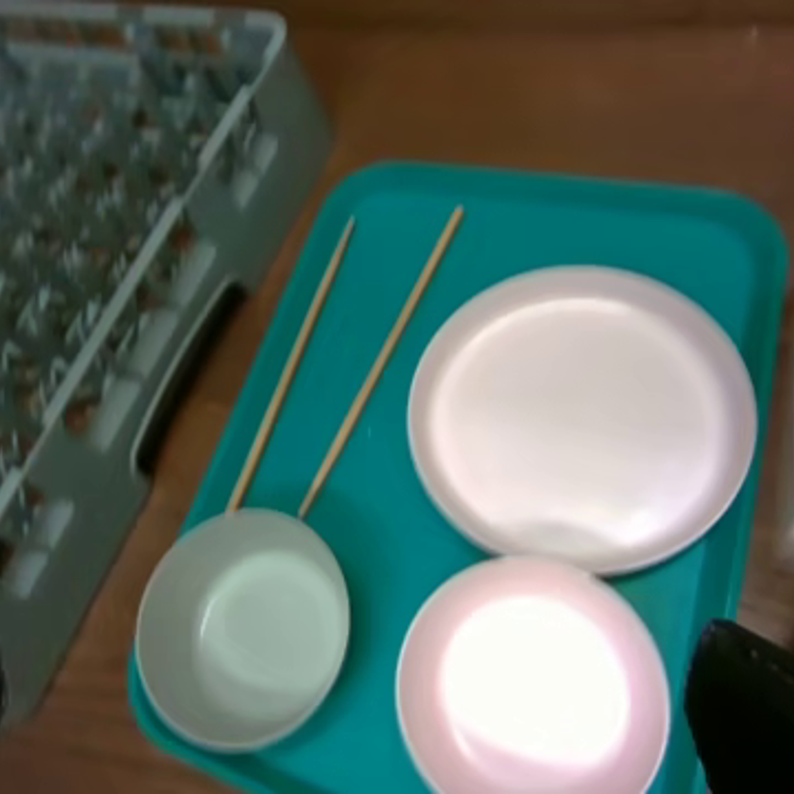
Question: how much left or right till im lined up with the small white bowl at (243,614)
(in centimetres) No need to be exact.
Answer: 6 cm to the left

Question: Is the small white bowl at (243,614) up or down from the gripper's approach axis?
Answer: Down

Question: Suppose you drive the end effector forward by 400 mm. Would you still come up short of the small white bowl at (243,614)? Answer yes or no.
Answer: No

